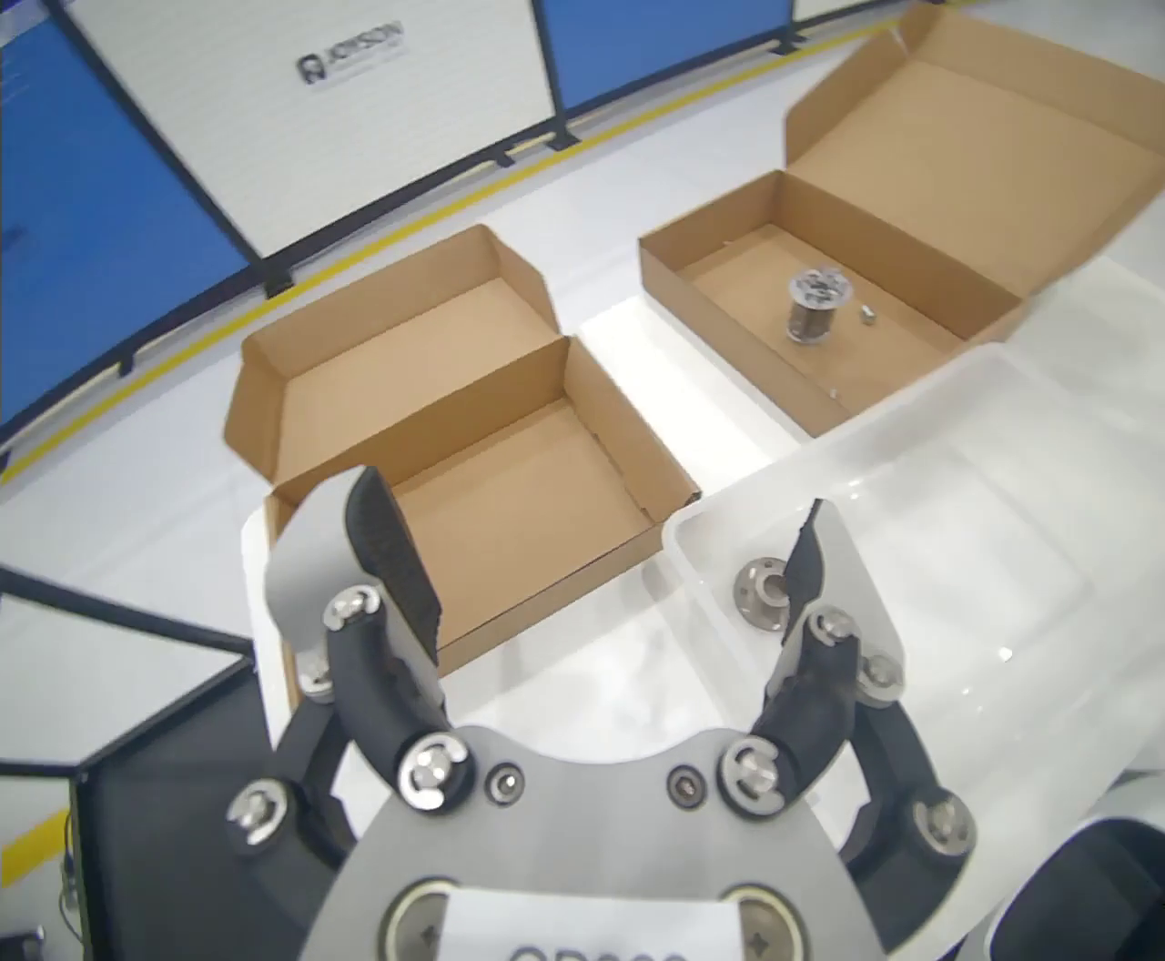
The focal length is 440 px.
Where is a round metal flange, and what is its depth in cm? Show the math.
Location: (758, 589)
Edges: (760, 557), (760, 629)
Apparent span = 629 - 557 = 72 px
True span: about 5.3 cm
Depth = focal length * true span / apparent span = 440 * 5.3 / 72 = 32.4 cm
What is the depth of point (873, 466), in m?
0.369
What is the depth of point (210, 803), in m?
0.437
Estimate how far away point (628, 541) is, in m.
0.323
